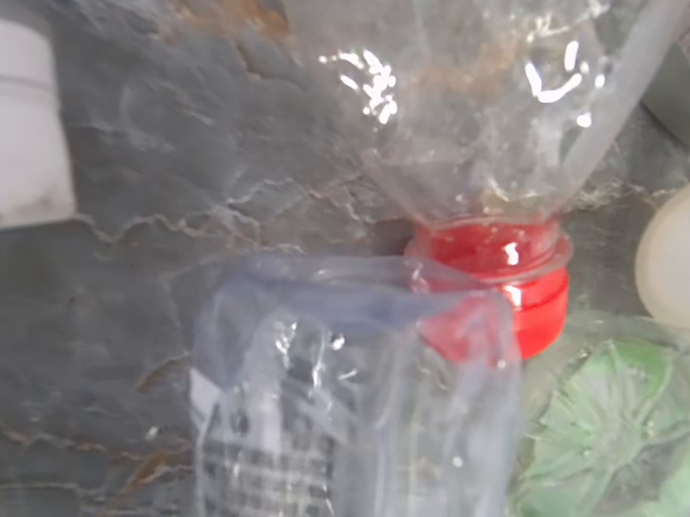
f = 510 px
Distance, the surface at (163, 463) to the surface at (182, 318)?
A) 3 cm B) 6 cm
A)
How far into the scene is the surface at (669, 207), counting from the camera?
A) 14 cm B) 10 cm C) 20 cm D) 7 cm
A)
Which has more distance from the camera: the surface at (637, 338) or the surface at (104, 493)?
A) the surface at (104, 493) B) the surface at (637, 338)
B)
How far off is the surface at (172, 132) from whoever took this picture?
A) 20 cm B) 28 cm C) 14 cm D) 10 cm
D)
